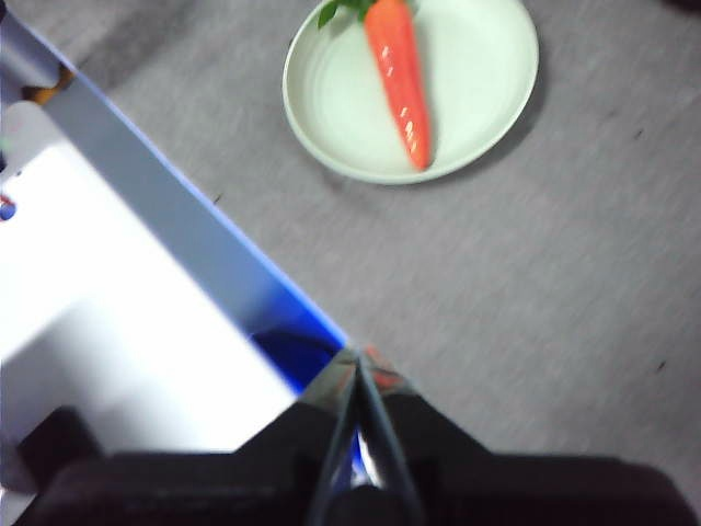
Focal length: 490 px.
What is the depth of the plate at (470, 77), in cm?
38.6
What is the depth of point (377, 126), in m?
0.400
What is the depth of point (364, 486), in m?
0.070
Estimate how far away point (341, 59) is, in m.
0.428
